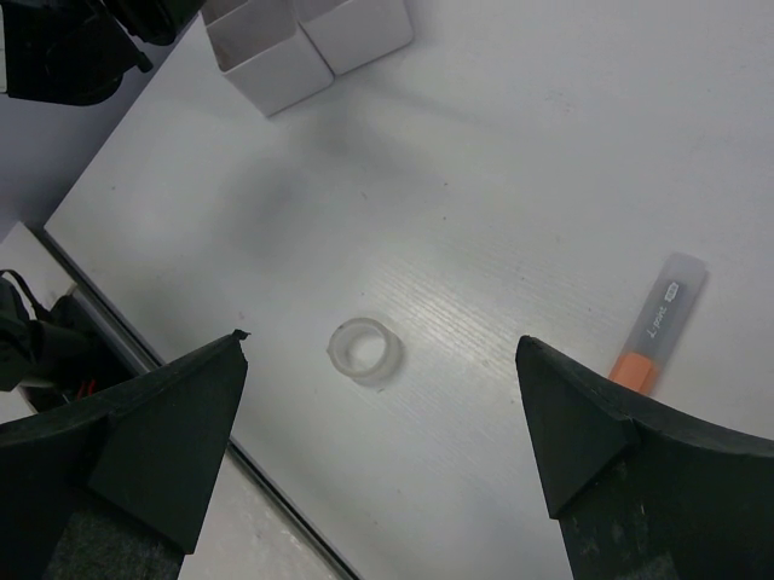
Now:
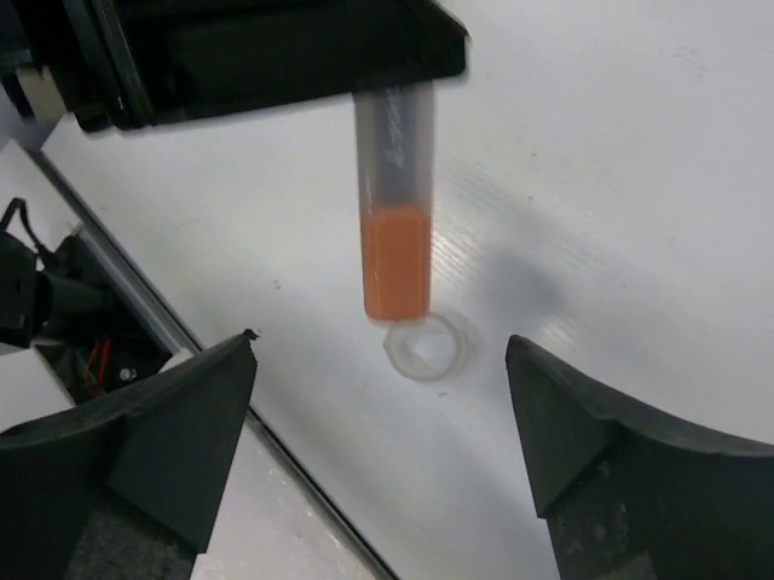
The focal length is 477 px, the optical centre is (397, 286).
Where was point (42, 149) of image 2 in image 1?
[45, 227]
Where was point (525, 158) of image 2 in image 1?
[438, 188]
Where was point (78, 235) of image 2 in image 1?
[71, 294]
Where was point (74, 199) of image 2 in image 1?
[69, 265]
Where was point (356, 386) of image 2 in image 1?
[307, 393]
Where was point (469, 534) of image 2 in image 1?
[408, 513]
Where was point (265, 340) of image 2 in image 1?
hidden
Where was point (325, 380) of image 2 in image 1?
[282, 391]
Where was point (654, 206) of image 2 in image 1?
[541, 212]
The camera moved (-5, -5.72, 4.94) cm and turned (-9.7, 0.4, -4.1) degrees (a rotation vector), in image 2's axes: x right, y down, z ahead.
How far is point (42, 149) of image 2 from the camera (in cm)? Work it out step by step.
In image 1: (45, 227)
Lens distortion: small
Without the rotation = (45, 227) rotated by (9.7, -0.4, 4.1) degrees = (33, 115)
Disparity in y = 115 − 149 = -34 px
Pixels from centre = 115 − 286 = -171 px
Depth = (focal length × move down − pixels from centre × move ahead) / disparity = (477 × (-5.72) − (-171) × 4.94) / (-34) = (-2728.44 − (-844.74)) / (-34) = -1883.7 / (-34) = 55.4 cm
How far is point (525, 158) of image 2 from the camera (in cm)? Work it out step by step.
In image 1: (438, 188)
Lens distortion: small
Without the rotation = (438, 188) rotated by (9.7, -0.4, 4.1) degrees = (447, 103)
Disparity in x = 447 − 525 = -78 px
Pixels from centre = 447 − 397 = 50 px
Depth = (focal length × move right − pixels from centre × move ahead) / disparity = (477 × (-5) − 50 × 4.94) / (-78) = (-2385 − 247) / (-78) = -2632 / (-78) = 33.7 cm
